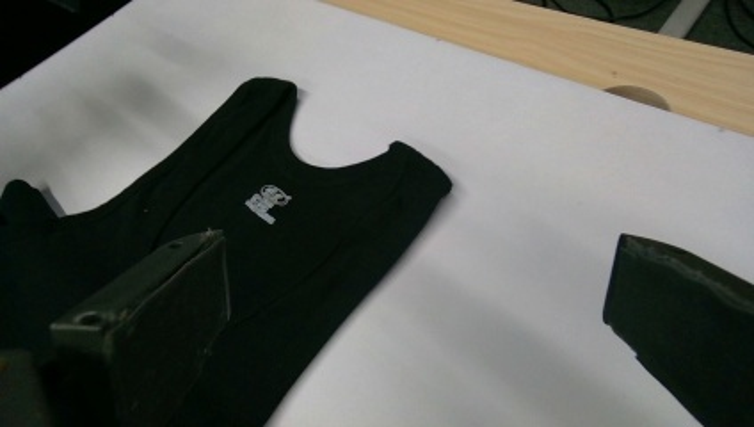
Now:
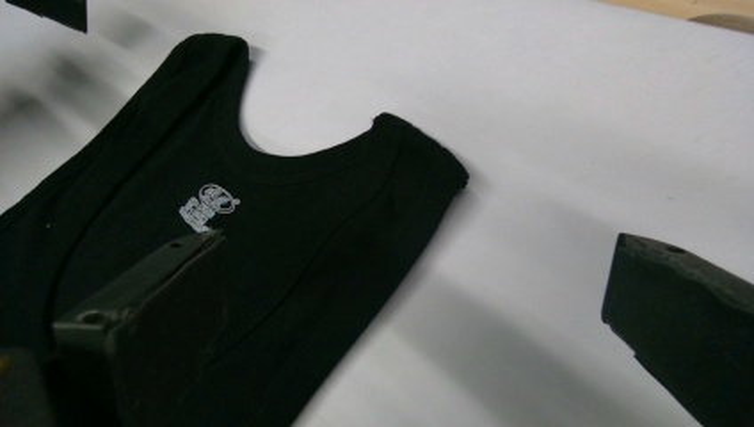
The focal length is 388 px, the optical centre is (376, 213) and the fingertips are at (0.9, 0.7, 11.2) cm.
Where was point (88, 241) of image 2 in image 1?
[176, 222]
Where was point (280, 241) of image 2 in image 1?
[320, 225]
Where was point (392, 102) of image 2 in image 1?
[402, 133]
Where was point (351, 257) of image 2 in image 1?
[369, 237]
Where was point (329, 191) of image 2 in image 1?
[356, 192]
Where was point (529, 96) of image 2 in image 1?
[496, 134]
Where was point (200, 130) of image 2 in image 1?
[260, 147]
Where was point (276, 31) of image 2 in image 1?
[317, 78]
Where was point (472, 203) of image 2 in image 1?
[453, 203]
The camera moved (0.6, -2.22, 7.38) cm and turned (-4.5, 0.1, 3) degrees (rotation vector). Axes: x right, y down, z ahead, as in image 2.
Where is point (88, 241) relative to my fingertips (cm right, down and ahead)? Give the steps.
Match in image 1: (176, 222)
Lens distortion: small
Corrected for the turn = (176, 222) rotated by (4.5, -0.1, -3) degrees = (175, 202)
Parallax in x = 175 - 88 = 87 px
Pixels from centre = 175 - 376 = -201 px
Depth = (focal length * move right - pixels from centre * move ahead) / parallax = (388 * 0.6 - (-201) * 7.38) / 87 = (232.8 - (-1483.38)) / 87 = 1716.18 / 87 = 19.7 cm
Right of the camera ≈ -14.8 cm
Down from the camera ≈ 1.4 cm
From the fingertips = (right, down, depth) - fingertips = (-14.8, 1.4, 19.7) - (0.9, 0.7, 11.2) = (-15.7, 0.7, 8.5) cm
Between the fingers? no
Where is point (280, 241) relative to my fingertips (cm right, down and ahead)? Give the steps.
Match in image 1: (320, 225)
Lens distortion: small
Corrected for the turn = (320, 225) rotated by (4.5, -0.1, -3) degrees = (319, 197)
Parallax in y = 197 - 241 = -44 px
Pixels from centre = 197 - 213 = -16 px
Depth = (focal length * move down - pixels from centre * move ahead) / parallax = (388 * (-2.22) - (-16) * 7.38) / (-44) = (-861.36 - (-118.08)) / (-44) = -743.28 / (-44) = 16.9 cm
Right of the camera = (x - centre x) * depth / focal length = (280 - 376) * 16.9 / 388 = -4.2 cm
Down from the camera = (y - centre y) * depth / focal length = (241 - 213) * 16.9 / 388 = 1.2 cm
From the fingertips = (right, down, depth) - fingertips = (-4.2, 1.2, 16.9) - (0.9, 0.7, 11.2) = (-5.1, 0.5, 5.7) cm
Between the fingers? no
